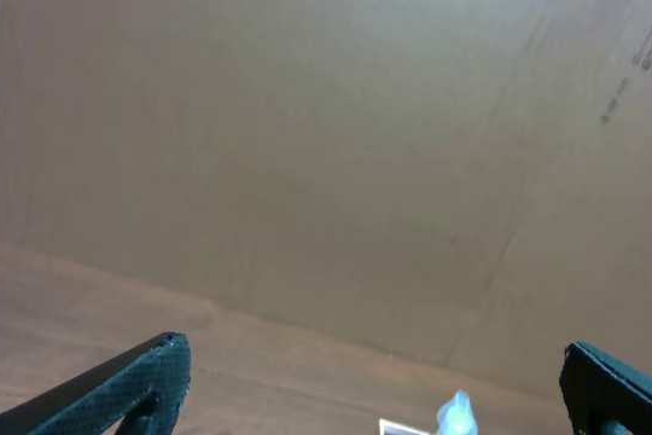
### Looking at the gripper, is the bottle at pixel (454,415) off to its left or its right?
right

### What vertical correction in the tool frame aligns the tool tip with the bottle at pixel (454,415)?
23.3 centimetres down

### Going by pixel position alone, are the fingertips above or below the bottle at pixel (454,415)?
above

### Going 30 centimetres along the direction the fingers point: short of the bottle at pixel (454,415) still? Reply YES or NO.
NO

